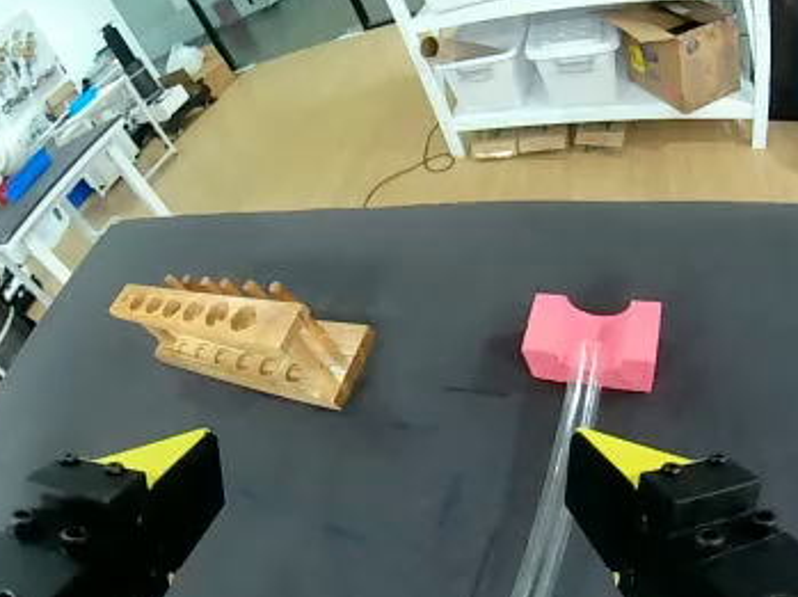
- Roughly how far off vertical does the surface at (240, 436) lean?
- 90°
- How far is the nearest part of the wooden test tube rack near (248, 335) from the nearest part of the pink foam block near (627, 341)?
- 5 inches
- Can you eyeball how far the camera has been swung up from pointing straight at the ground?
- 45°
